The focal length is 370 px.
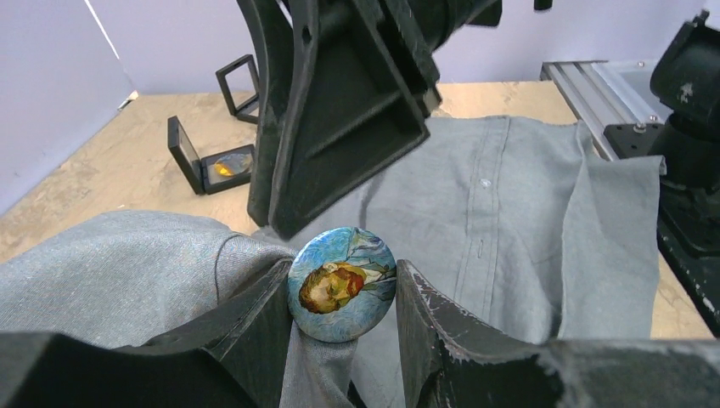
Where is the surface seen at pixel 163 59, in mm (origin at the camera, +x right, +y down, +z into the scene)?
(-350, -257, 626)

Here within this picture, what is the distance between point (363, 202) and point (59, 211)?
365 mm

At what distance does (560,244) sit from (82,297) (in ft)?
1.098

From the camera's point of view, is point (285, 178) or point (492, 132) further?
point (492, 132)

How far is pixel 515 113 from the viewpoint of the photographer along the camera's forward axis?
1.647 ft

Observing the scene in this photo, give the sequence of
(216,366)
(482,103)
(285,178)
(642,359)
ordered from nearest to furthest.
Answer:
1. (642,359)
2. (216,366)
3. (285,178)
4. (482,103)

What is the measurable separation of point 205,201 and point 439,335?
1.305ft

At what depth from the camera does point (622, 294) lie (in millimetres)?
286

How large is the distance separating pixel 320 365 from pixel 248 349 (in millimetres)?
65

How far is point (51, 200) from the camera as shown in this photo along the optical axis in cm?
44.2

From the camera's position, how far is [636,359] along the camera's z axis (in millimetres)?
33

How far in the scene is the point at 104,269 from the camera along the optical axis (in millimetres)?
130

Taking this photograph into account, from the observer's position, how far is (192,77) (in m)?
0.640

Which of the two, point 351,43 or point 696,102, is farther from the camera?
point 696,102

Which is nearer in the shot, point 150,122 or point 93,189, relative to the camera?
point 93,189

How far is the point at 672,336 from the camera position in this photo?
0.265 m

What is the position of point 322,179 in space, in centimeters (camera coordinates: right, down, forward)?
(-1.9, -1.2, 15.7)

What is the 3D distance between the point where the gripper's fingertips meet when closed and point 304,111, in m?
0.066

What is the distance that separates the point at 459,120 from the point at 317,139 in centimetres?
37.8

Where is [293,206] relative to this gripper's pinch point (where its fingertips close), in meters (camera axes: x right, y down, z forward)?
(-0.022, -0.026, 0.005)

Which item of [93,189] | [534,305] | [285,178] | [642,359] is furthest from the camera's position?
[93,189]

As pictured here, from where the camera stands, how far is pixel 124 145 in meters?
0.523

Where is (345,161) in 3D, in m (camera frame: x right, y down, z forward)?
(-0.009, -0.020, 0.161)

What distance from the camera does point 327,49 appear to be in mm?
148

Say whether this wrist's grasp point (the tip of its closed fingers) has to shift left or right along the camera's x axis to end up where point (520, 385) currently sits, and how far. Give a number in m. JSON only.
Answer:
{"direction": "right", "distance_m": 0.025}

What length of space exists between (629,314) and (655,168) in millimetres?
161

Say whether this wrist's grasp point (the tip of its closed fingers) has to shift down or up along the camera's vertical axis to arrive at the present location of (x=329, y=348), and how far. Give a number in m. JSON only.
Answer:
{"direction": "down", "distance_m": 0.029}
